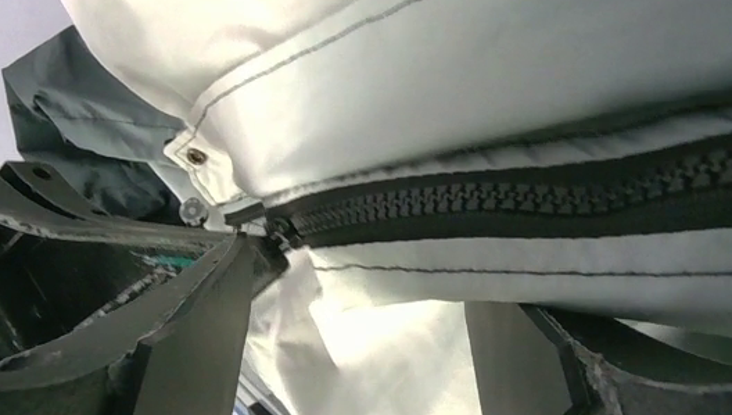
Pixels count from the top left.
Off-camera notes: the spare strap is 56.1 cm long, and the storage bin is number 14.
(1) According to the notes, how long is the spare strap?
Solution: 56.1 cm
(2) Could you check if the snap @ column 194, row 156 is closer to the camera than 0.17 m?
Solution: no
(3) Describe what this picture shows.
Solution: A gripper is close to a pale piece of stitched fabric with a chunky black zipper running across it, and darker fabric lies in the background.
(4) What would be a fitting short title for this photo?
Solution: Close-up of a zipper on fabric
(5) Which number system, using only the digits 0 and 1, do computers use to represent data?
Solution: Binary
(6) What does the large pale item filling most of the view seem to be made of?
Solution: It seems to be made of a smooth, stitched fabric.
